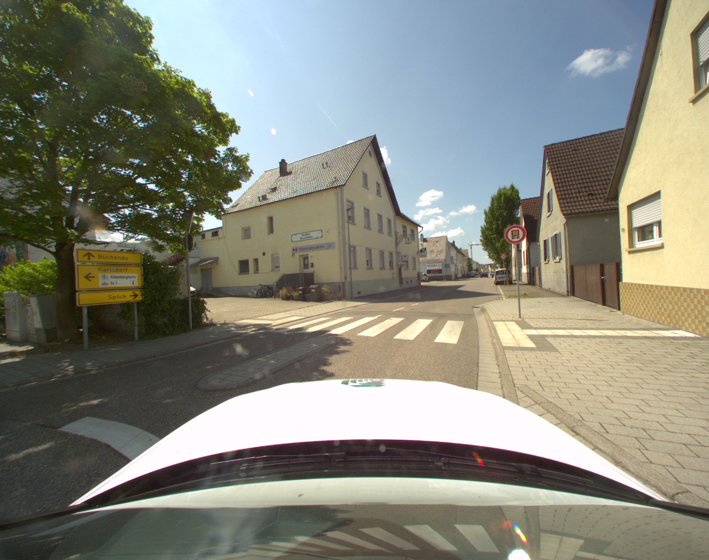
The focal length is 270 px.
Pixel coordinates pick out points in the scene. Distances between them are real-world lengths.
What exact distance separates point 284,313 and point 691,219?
508 inches

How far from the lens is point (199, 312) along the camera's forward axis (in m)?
9.65

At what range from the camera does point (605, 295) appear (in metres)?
9.84

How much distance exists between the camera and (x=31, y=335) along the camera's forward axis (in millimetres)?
7923

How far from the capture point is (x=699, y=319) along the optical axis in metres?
5.17

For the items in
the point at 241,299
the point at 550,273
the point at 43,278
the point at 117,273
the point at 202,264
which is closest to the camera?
the point at 117,273

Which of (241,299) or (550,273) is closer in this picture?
(550,273)

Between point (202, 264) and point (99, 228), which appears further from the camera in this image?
point (202, 264)

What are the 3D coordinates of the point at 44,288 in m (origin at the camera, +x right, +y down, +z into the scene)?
(-8.52, 0.28, 7.17)

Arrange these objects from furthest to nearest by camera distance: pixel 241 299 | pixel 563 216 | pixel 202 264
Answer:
pixel 202 264
pixel 241 299
pixel 563 216

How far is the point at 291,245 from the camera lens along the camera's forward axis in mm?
20964

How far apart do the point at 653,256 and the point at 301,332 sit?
932cm

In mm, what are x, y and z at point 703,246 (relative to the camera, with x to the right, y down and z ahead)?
(6564, -601, 5062)

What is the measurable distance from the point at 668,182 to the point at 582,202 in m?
9.03

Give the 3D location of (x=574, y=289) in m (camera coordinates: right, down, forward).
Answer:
(10.74, 0.57, 13.27)

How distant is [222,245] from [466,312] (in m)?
22.9

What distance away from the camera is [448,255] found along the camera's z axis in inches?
2221

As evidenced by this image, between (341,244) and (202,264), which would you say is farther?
(202,264)

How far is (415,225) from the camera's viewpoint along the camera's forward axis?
1383 inches

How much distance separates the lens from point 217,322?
1083cm

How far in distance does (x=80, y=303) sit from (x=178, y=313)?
96.7 inches

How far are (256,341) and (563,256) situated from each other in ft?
52.9

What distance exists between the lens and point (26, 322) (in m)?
7.99
